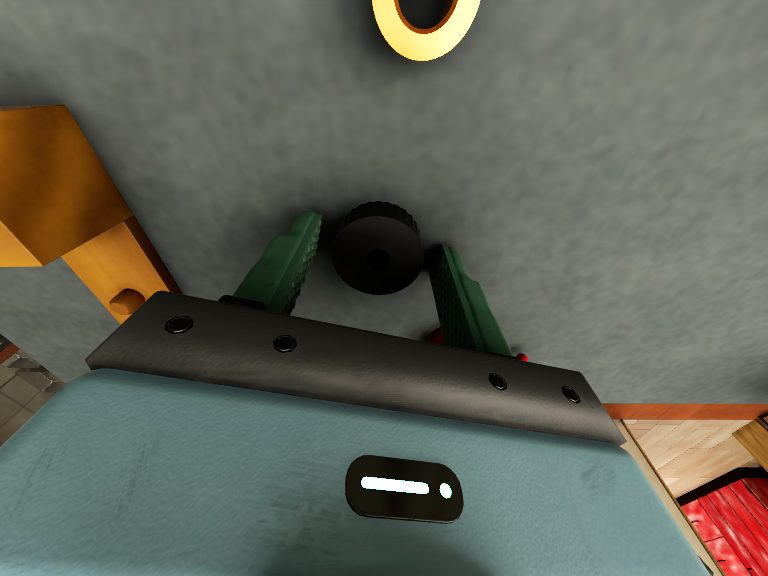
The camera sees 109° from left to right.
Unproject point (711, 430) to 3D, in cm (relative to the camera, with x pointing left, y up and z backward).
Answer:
(-244.4, -106.4, -205.4)

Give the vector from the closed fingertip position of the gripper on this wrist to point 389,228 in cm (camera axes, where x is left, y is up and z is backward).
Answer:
(-0.5, 0.5, 2.1)

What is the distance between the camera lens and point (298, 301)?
0.18 m

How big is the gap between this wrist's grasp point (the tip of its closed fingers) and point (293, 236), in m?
0.05

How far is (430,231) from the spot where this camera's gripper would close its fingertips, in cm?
2.9

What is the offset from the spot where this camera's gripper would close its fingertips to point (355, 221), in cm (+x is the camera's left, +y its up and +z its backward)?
(1.1, 0.8, 2.3)

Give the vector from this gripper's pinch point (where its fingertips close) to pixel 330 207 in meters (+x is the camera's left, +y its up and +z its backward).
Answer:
(0.025, 0.019, 0.007)

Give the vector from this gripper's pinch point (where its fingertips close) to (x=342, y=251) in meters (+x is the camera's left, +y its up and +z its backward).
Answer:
(0.018, -0.005, 0.013)

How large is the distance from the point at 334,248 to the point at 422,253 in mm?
44

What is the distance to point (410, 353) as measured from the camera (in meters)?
0.07

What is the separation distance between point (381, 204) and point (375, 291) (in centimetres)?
4.7

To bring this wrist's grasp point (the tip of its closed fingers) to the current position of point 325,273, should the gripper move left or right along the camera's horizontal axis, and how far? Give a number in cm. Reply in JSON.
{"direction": "left", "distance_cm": 3.4}

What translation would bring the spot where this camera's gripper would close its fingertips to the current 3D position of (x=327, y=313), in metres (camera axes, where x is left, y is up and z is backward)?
(0.037, -0.041, -0.040)

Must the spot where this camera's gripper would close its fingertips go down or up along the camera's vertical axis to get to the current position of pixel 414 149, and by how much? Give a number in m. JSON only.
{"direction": "up", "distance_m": 0.040}

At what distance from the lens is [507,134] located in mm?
122

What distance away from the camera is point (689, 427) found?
2.03 metres

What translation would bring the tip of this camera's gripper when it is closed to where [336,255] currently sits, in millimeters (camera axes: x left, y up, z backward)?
(22, -7, 11)

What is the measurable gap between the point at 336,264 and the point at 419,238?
0.146 ft

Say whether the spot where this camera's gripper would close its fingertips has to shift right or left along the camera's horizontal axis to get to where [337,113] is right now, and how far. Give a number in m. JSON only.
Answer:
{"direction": "left", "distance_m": 0.017}

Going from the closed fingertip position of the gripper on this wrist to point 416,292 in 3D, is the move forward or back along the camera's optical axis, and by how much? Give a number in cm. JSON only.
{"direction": "forward", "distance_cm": 2.7}
